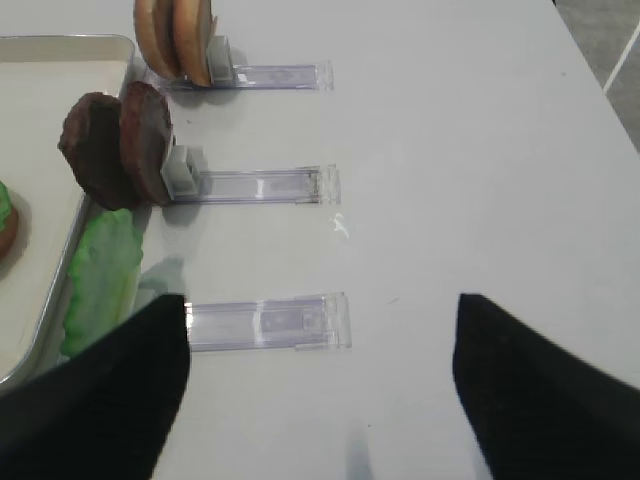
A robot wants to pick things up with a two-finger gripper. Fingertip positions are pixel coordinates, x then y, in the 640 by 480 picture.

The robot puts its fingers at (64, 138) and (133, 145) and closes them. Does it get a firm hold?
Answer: No

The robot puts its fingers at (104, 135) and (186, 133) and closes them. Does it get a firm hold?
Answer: Yes

